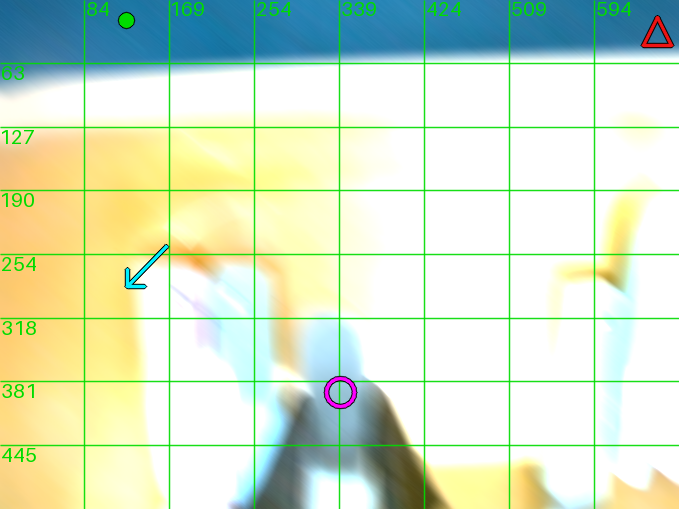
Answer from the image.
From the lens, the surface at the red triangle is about 87 mm away.
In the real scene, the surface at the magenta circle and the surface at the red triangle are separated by 145 mm, point to point.
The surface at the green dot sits 90 mm from the camera.
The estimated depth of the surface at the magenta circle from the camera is 82 mm.
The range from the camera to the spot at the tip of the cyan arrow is 100 mm.
